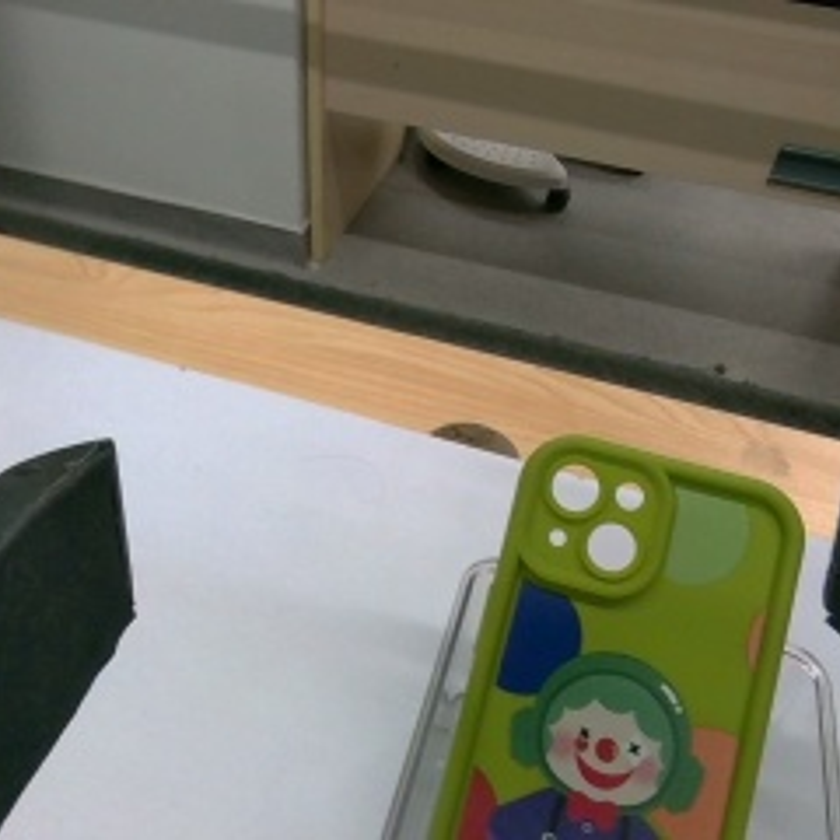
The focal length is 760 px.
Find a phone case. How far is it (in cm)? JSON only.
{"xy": [645, 572], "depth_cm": 20.1}
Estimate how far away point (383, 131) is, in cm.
178.7
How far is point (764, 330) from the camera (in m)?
1.562
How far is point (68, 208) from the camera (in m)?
1.662
